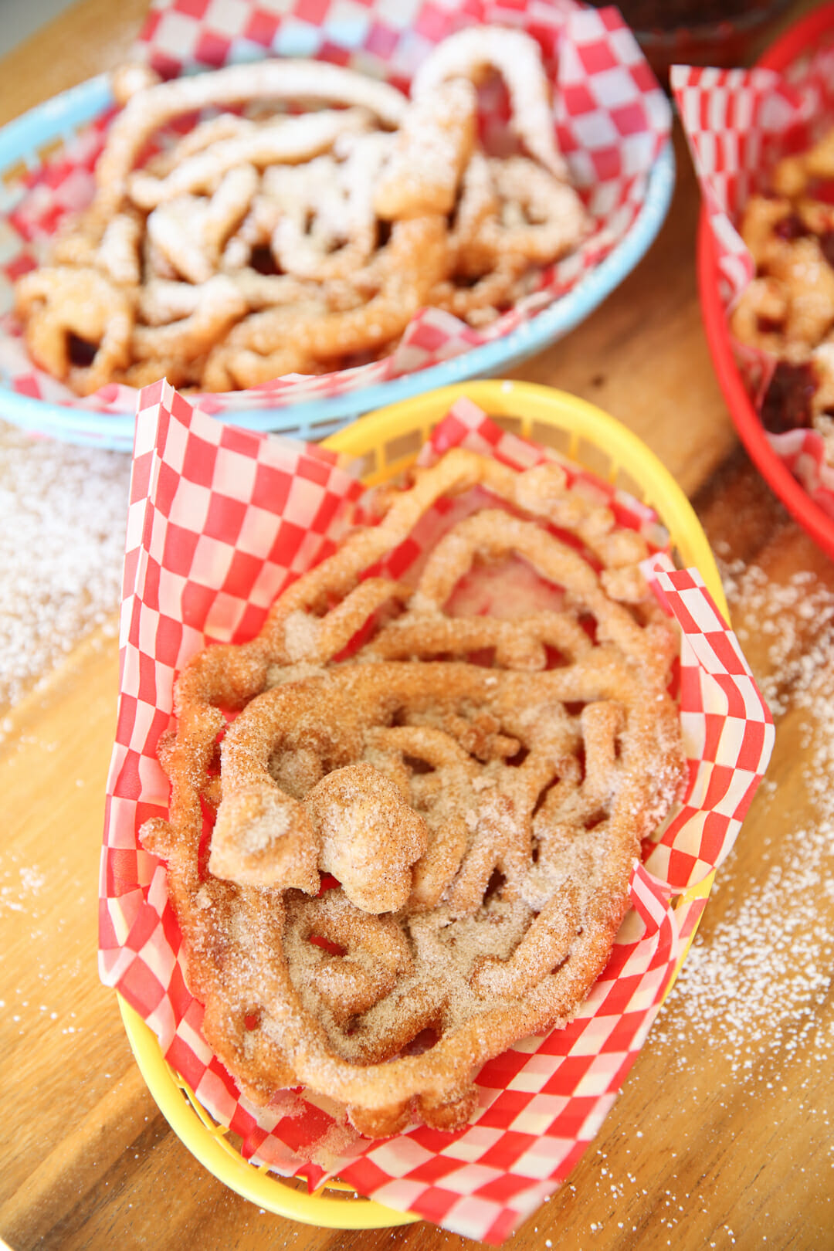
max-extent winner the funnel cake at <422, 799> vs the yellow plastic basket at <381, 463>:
The yellow plastic basket
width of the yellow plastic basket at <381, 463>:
16 cm
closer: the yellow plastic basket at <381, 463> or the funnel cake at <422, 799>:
The funnel cake
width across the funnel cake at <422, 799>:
12 cm
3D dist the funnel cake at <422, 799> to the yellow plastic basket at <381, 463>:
11 cm
